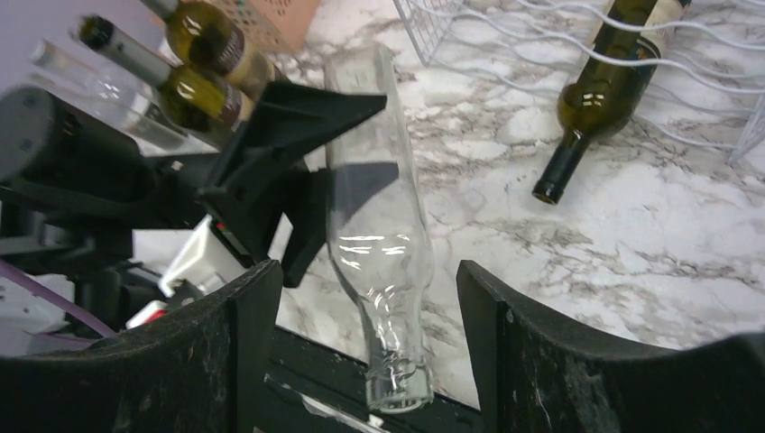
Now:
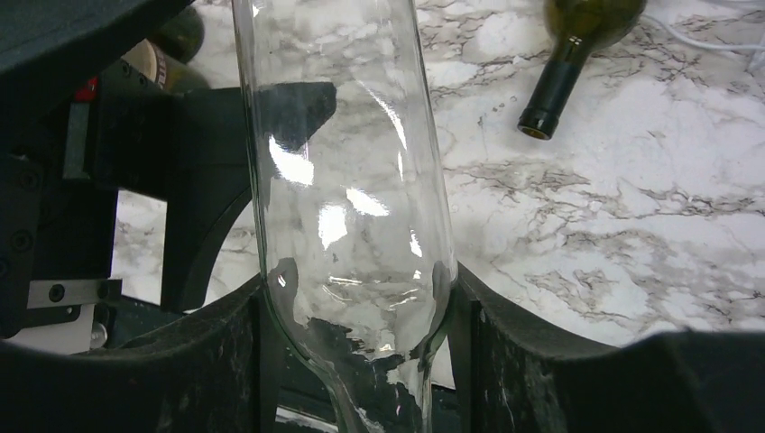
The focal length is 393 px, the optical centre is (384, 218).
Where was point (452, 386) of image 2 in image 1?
[466, 402]
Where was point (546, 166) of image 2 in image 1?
[557, 226]
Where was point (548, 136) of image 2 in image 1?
[555, 202]
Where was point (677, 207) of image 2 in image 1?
[666, 268]
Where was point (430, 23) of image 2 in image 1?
[473, 111]
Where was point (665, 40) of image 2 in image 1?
[659, 135]
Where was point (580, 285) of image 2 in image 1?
hidden
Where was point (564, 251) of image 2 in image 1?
[568, 296]
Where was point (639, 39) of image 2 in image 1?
[637, 133]
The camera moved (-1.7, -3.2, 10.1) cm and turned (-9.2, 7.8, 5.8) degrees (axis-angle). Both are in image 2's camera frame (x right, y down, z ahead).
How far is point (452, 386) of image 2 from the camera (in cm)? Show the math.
Same point in image 1: (466, 402)
Lens distortion: small
Corrected for the turn = (466, 402) rotated by (9.2, -7.8, -5.8) degrees = (422, 321)
Disparity in y = 321 - 386 = -65 px
Pixels from centre = 321 - 218 = 103 px
Depth = (focal length * move down - pixels from centre * move ahead) / disparity = (393 * (-3.2) - 103 * 10.1) / (-65) = (-1257.6 - 1040.3) / (-65) = -2297.9 / (-65) = 35.4 cm
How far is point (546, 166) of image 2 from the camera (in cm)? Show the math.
Same point in image 1: (557, 226)
Lens distortion: small
Corrected for the turn = (557, 226) rotated by (9.2, -7.8, -5.8) degrees = (495, 149)
Disparity in x = 495 - 546 = -51 px
Pixels from centre = 495 - 384 = 111 px
Depth = (focal length * move right - pixels from centre * move ahead) / disparity = (393 * (-1.7) - 111 * 10.1) / (-51) = (-668.1 - 1121.1) / (-51) = -1789.2 / (-51) = 35.1 cm
